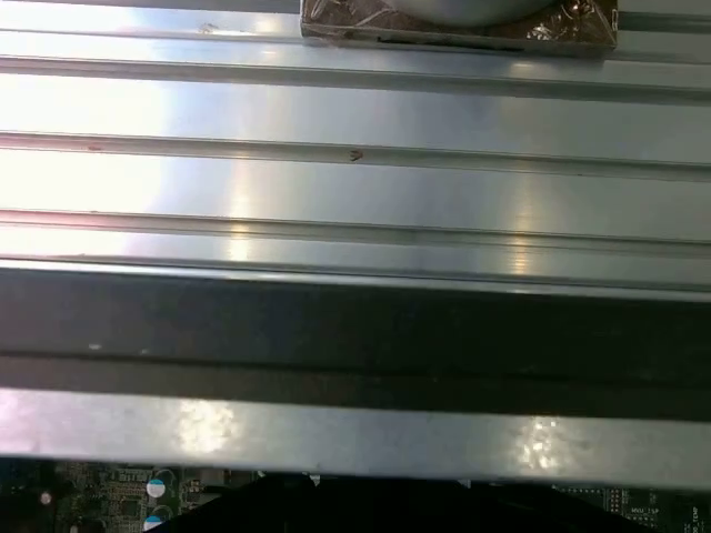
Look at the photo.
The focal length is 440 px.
the ribbed table located at <356, 111> depth from viewpoint: 22.3 cm.
depth at the surface at <209, 130>: 22.2 cm.
the surface at <407, 37> to the ribbed table located at <356, 111> straight line: 4.5 cm.
